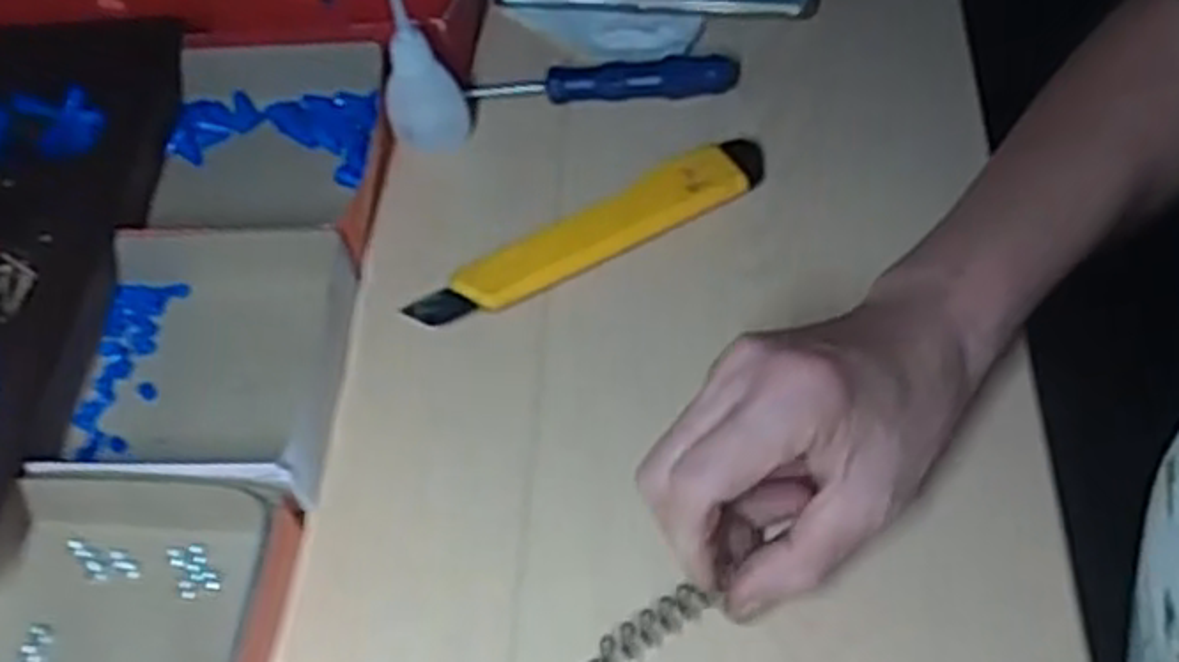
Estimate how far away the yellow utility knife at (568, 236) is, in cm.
51.5
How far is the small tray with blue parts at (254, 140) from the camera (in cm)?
55.5
